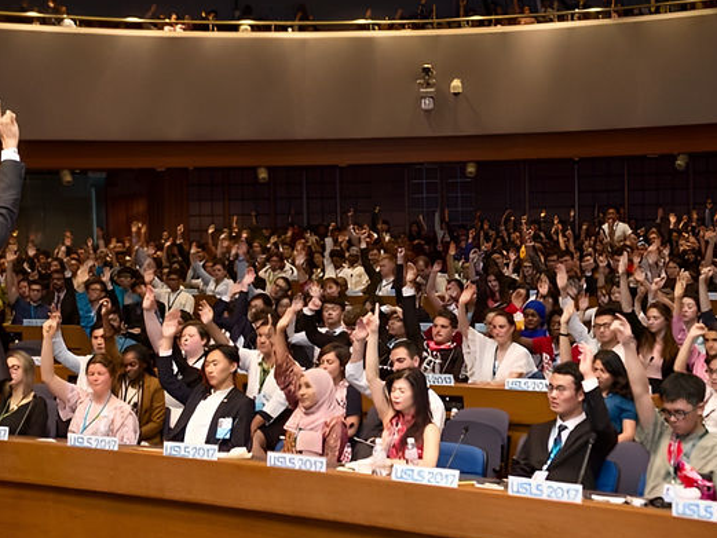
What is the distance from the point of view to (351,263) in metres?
11.6

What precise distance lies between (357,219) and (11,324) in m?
8.74

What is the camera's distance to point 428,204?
17344mm

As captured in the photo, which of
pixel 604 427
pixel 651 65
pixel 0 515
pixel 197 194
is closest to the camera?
pixel 604 427

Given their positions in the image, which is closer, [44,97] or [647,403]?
[647,403]

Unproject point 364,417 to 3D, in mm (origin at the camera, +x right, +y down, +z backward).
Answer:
(27, 727, -5424)

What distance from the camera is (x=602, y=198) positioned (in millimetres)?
16668

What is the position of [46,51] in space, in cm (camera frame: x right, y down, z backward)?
(-411, -286, -1462)

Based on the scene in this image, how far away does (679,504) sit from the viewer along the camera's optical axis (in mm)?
3364

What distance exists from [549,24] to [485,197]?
121 inches

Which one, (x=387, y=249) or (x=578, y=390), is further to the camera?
(x=387, y=249)

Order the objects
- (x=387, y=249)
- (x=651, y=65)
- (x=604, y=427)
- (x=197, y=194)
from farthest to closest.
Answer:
(x=197, y=194) → (x=651, y=65) → (x=387, y=249) → (x=604, y=427)

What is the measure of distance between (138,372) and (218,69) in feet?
34.8

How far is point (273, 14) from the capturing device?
1673 centimetres

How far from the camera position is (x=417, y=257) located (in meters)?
9.46

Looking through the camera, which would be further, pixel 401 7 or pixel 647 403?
pixel 401 7

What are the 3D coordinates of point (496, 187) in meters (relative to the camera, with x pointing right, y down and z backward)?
(2.13, -1.25, -17.14)

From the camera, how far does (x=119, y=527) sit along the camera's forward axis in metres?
4.69

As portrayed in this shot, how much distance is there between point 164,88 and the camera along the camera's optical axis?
15.2 meters

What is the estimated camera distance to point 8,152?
2.84 metres

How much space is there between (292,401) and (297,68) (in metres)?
10.9

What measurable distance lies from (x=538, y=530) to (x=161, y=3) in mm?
14156

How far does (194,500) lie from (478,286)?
4435 millimetres
